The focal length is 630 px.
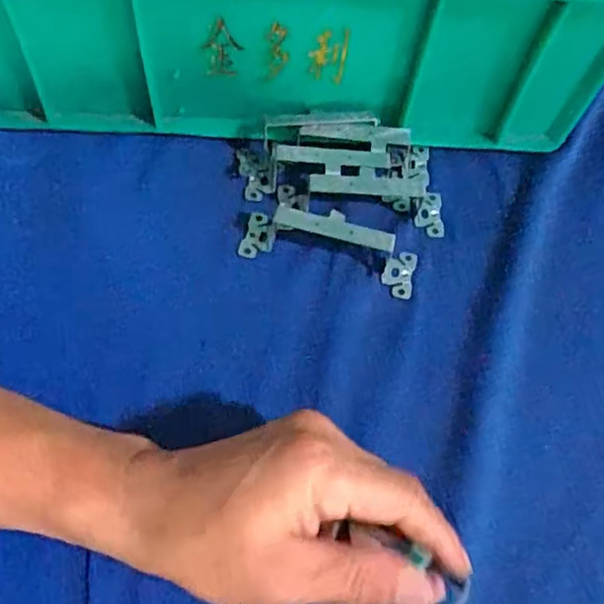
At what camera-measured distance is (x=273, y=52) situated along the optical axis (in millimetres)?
362

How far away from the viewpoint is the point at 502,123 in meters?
0.414

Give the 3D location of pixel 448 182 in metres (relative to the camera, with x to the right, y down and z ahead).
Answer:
(0.097, -0.079, 0.416)

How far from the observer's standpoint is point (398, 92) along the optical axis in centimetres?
39.4

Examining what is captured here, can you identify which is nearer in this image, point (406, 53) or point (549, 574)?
point (549, 574)

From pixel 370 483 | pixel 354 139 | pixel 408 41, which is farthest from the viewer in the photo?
pixel 354 139

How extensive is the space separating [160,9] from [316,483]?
0.255 m

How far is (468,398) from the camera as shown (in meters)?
0.348

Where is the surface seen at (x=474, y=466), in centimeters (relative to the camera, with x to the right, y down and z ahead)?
(9.0, 8.6, 32.7)

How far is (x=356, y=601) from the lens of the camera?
24.5 cm

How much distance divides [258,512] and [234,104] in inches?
10.27

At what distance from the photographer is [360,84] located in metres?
0.388

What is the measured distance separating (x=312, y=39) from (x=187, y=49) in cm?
7.2

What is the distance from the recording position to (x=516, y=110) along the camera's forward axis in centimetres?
40.4

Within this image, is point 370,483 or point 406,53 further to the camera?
point 406,53

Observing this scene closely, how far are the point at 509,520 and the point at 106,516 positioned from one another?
7.66 inches

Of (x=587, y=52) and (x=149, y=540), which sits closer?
(x=149, y=540)

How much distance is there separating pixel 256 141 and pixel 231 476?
237 mm

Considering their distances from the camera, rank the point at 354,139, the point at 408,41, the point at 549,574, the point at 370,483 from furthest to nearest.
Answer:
the point at 354,139
the point at 408,41
the point at 549,574
the point at 370,483

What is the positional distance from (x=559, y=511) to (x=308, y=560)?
15.2 cm

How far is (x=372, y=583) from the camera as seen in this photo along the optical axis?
24.4 cm

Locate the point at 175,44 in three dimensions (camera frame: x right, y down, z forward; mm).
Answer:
(-71, -146, 356)

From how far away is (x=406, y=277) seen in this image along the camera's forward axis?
1.251 feet
